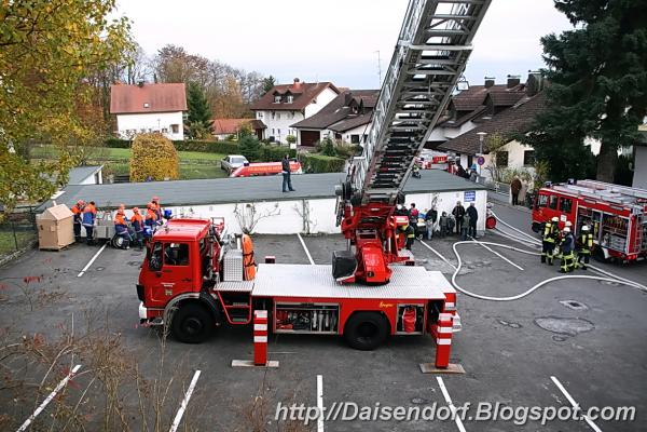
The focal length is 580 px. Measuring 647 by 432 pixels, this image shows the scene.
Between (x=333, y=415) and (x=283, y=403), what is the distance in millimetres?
912

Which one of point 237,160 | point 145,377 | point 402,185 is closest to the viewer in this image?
point 145,377

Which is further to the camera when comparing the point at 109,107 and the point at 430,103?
the point at 109,107

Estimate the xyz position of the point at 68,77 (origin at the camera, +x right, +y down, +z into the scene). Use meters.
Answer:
(-4.29, -2.33, 9.84)

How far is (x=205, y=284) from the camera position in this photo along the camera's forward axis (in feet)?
40.0

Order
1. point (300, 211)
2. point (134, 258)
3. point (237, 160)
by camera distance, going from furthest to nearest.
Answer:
point (237, 160)
point (300, 211)
point (134, 258)

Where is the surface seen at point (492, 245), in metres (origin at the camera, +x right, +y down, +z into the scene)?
(6.14, 1.08, 21.27)

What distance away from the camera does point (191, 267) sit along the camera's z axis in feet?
38.9

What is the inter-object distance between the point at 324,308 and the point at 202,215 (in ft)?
35.1

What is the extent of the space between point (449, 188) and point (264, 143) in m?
35.3

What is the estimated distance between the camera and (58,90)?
10.1 m

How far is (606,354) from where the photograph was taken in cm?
1209

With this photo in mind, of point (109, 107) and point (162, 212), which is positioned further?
point (109, 107)

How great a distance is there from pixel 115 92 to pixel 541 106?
43.0m

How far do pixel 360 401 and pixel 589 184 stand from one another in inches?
618

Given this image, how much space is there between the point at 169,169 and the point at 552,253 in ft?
70.5

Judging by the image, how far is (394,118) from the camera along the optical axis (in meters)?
11.1

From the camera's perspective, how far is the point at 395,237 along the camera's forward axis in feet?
45.1

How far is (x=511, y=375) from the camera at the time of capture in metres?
11.1

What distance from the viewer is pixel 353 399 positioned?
10.1 m

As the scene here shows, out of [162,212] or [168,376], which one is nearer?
[168,376]

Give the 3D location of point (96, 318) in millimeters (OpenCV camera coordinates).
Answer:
(-5276, 2368, 13594)

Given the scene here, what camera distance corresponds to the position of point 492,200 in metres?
31.2
